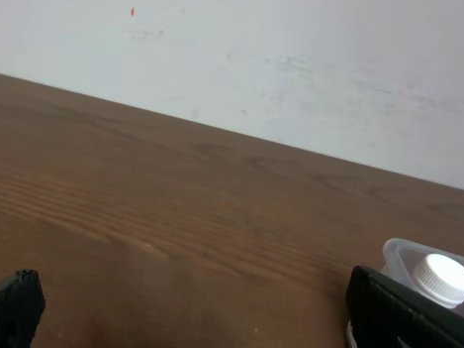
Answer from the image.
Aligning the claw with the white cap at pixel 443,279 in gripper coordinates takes 17 centimeters to the right and 8 centimeters down.
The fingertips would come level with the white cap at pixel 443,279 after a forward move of 8 centimeters.
